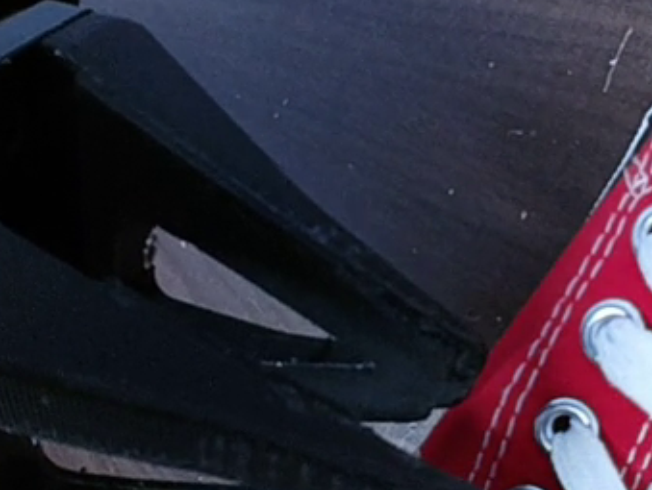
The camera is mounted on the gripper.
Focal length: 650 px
Estimate depth: the spot at pixel (112, 27). (in centimetres) Round it. Answer: 9
distance from camera to the spot at pixel (370, 367)? (in centimetres) Round it. Answer: 10
Taking depth into account, what's the distance between the spot at pixel (370, 367) and the spot at pixel (152, 81)? (in centimetres) Round it. Answer: 5
I'd like the distance from the camera to the spot at pixel (331, 179). (in centimetres) Round it. Answer: 19
Distance of the spot at pixel (183, 160) from the lens? (in centimetres) Round it. Answer: 9
